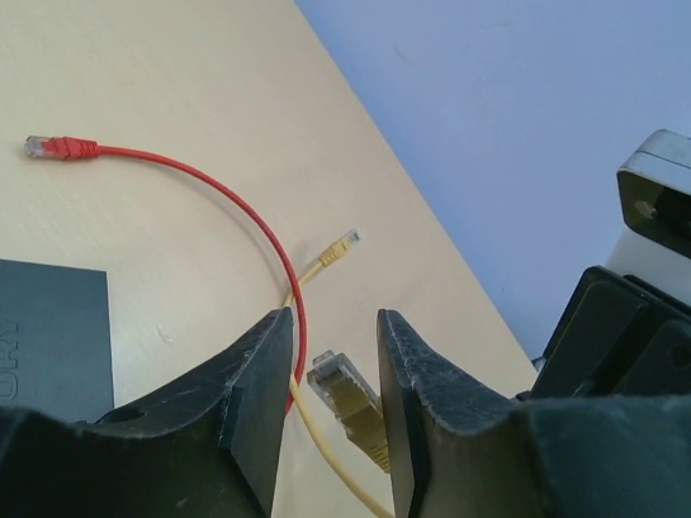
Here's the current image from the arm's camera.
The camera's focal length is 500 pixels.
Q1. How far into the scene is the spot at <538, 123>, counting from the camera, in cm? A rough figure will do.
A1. 62 centimetres

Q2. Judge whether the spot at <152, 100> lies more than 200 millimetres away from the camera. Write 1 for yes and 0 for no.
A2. 1

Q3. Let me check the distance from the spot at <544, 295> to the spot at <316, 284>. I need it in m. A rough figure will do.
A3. 0.40 metres

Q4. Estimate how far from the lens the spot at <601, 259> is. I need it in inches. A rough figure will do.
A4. 25 inches

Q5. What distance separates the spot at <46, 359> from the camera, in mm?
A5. 245 millimetres

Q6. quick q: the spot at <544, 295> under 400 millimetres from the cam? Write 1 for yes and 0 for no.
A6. 0

